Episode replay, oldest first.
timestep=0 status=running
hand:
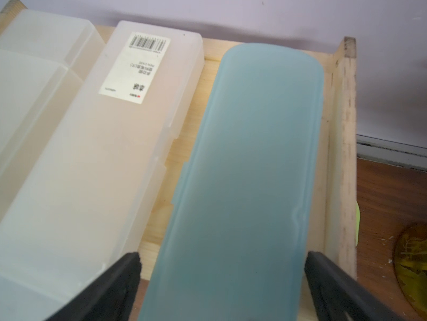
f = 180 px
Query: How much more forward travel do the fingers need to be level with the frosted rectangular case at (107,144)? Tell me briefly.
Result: Still 2.0in.
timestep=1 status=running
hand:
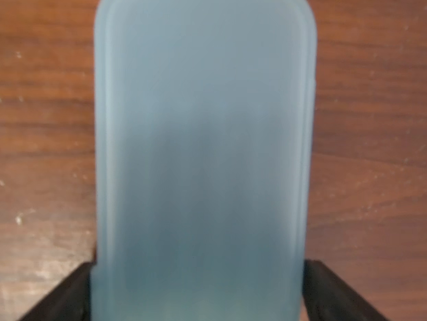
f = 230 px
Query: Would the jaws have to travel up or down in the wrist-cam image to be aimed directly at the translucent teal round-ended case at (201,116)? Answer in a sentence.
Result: Go up.
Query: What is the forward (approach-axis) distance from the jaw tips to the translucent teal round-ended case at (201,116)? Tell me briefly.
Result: 0.6in along the approach axis.
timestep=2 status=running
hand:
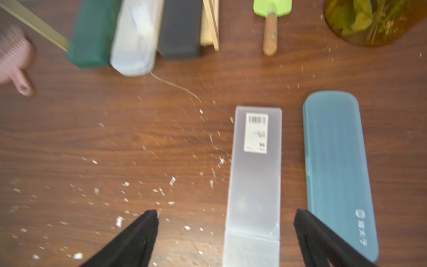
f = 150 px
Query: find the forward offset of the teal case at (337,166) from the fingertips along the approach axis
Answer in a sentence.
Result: That'd be 4.3in.
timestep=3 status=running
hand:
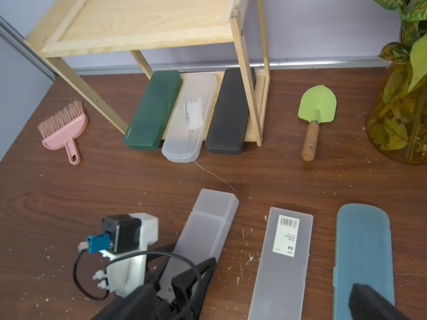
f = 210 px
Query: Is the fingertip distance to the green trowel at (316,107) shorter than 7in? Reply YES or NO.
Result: NO
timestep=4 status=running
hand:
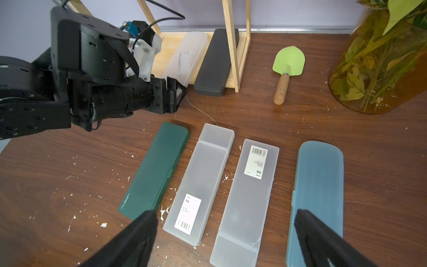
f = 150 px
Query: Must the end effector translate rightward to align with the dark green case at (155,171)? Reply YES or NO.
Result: NO
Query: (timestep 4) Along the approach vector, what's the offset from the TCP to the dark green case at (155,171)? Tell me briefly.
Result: About 7.7in along the axis.
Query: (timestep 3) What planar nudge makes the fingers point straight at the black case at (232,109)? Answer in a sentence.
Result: Go 1.1in to the left and 0.4in up.
